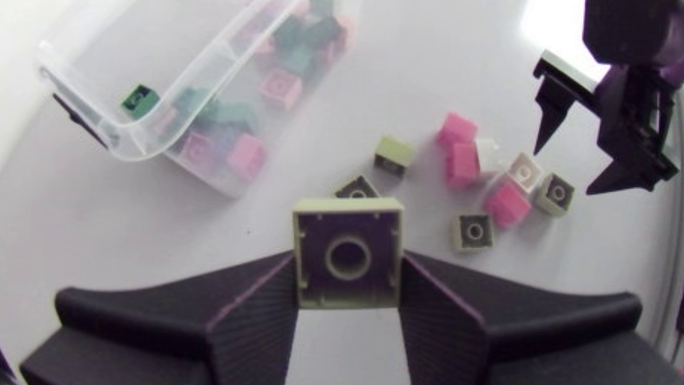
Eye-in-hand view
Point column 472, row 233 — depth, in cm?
It's 27.3 cm away.

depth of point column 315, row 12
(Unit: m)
0.227 m.

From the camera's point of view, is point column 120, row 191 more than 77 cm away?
No.

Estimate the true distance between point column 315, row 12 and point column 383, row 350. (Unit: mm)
Around 276 mm.

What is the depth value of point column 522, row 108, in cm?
32.9 cm, roughly.

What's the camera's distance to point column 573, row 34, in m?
Point column 573, row 34 sits about 0.371 m away.

